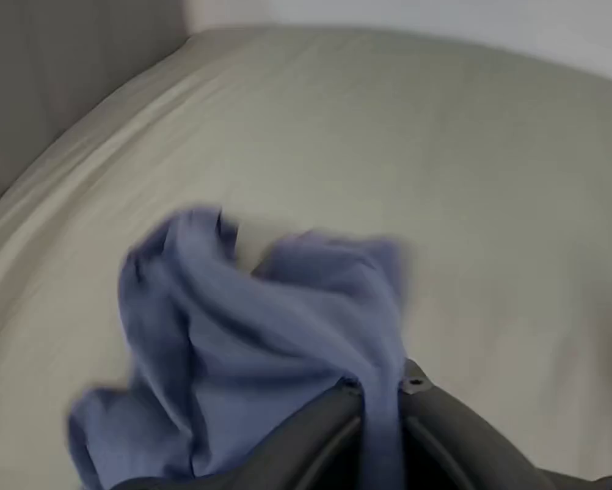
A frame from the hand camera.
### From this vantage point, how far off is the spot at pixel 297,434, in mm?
75 millimeters from the camera.

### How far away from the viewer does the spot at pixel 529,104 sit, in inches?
18.5 inches, roughly.

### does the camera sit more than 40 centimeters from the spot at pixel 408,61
yes

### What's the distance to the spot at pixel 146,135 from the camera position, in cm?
Looks like 45.5 centimeters.

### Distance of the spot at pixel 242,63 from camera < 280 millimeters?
no

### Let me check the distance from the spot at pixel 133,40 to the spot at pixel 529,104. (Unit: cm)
approx 78.0 centimeters

